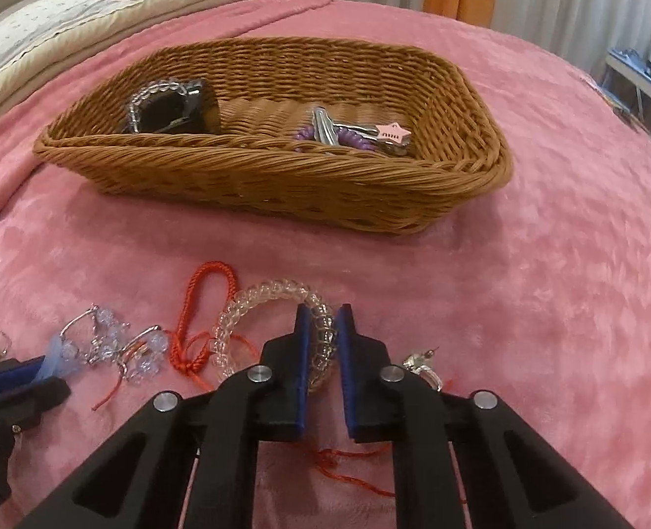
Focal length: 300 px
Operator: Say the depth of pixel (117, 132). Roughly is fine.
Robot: 19 centimeters
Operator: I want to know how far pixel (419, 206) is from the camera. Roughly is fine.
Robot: 12 centimeters
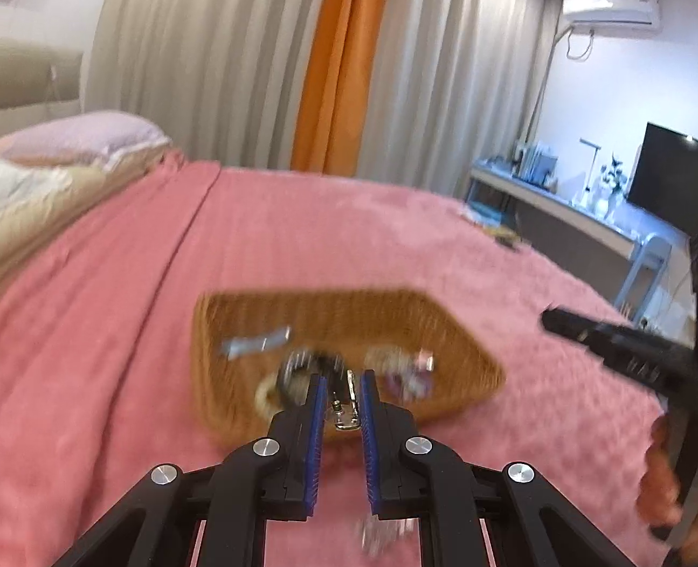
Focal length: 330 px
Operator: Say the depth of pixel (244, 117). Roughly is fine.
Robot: 168 centimeters
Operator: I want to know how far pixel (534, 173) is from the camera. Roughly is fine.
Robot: 203 centimeters
